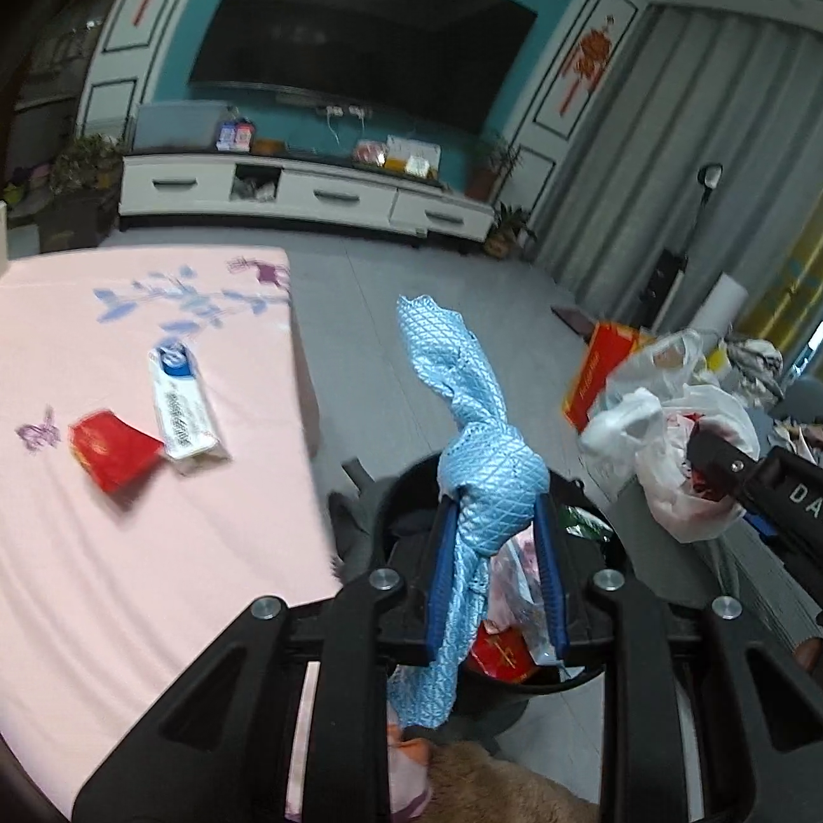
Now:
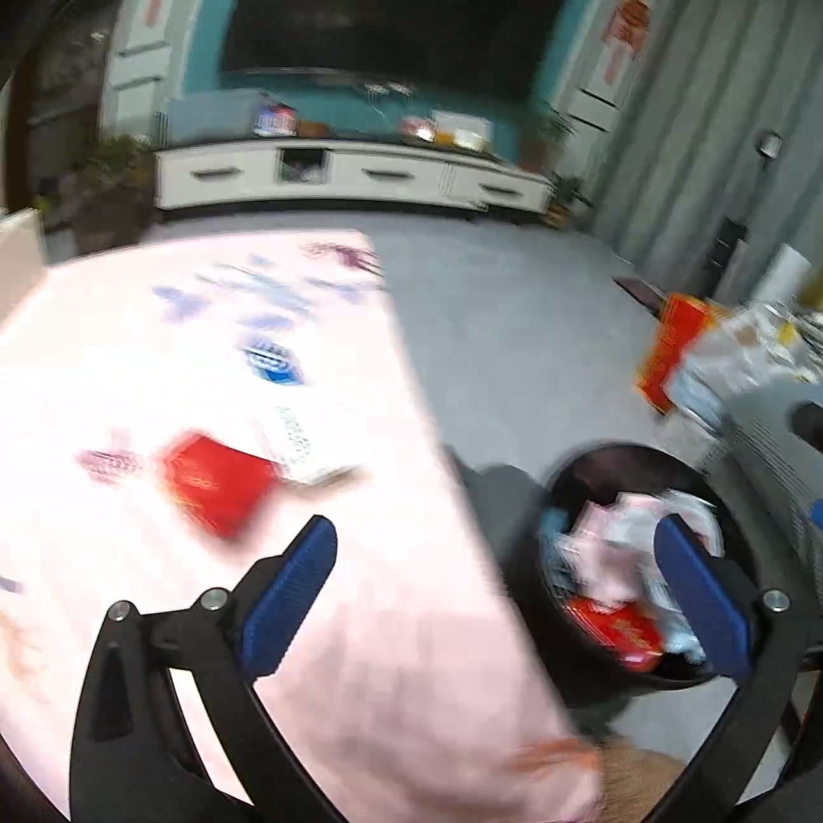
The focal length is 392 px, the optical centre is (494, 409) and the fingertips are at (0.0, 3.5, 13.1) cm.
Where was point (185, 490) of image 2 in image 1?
[84, 453]
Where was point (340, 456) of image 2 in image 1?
[212, 441]
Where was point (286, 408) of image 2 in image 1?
[175, 397]
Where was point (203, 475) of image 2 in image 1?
[100, 442]
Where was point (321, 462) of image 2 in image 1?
[196, 444]
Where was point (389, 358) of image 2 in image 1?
[276, 363]
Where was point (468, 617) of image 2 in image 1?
[304, 591]
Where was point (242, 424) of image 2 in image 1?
[144, 410]
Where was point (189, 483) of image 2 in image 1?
[87, 447]
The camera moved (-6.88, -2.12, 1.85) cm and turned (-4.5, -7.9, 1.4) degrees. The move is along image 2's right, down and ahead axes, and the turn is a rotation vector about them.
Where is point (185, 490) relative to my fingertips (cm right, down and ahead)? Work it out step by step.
In image 1: (84, 453)
Lens distortion: too large to triangulate
Depth by eye ~ 15.4 cm
Right of the camera ~ -16.2 cm
Down from the camera ~ 4.3 cm
From the fingertips = (right, down, depth) - fingertips = (-16.2, 4.3, 15.4) - (0.0, 3.5, 13.1) = (-16.2, 0.8, 2.3) cm
Is that point where the fingertips would close? no
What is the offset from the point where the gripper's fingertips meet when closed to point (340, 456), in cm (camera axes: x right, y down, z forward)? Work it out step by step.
In image 1: (212, 441)
Lens distortion: too large to triangulate
Depth by eye ~ 22.4 cm
Right of the camera ~ -9.3 cm
Down from the camera ~ 2.9 cm
From the fingertips = (right, down, depth) - fingertips = (-9.3, 2.9, 22.4) - (0.0, 3.5, 13.1) = (-9.3, -0.6, 9.3) cm
Is that point where the fingertips would close? no
